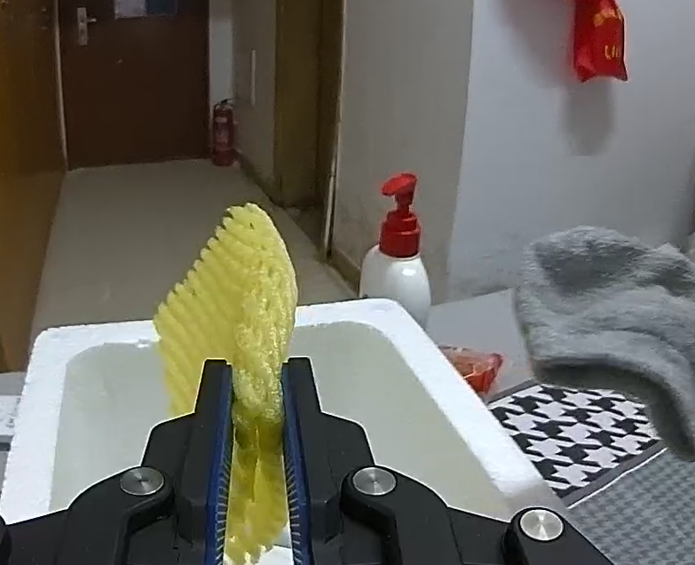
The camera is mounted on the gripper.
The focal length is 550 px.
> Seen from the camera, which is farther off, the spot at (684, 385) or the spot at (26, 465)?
the spot at (26, 465)
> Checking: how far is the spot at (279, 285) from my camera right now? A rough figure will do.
15 centimeters
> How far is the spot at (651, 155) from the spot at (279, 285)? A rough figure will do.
207 centimeters
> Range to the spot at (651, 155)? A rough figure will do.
180 centimeters
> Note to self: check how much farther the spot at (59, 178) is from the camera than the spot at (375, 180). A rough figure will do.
93 centimeters
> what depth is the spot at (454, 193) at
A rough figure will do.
150 centimeters
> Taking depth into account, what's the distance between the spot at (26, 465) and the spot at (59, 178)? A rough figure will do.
321 centimeters
